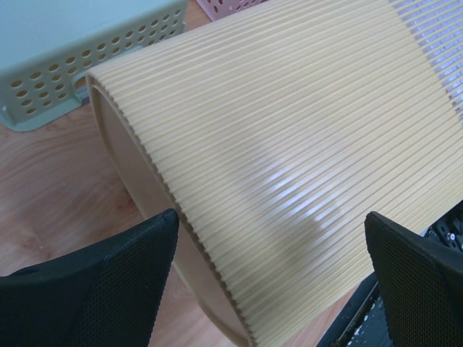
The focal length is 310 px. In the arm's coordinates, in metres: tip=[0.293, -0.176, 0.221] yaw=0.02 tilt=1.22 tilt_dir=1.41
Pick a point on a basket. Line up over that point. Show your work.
Basket: at (28, 56)
Going straight down, the gripper lands at: (264, 217)
Gap right in the image ≈ -0.146 m
Gap up in the image ≈ 0.124 m
Image right, in the arm's axes = (cos(yaw), sin(yaw)) = (cos(0.02), sin(0.02)) = (1.000, 0.020)
Image up, in the arm's axes = (-sin(yaw), cos(yaw)) = (-0.020, 1.000)
Move = gap right × image right + gap up × image up = -0.146 × (1.000, 0.020) + 0.124 × (-0.020, 1.000) = (-0.148, 0.121) m
Goal = tip + move = (0.293, -0.176) + (-0.148, 0.121) = (0.145, -0.055) m
Length of the move = √((-0.148)² + 0.121²) = 0.191 m
Lined up before moving (within 0.02 m)? 0.191 ≥ 0.02, so no
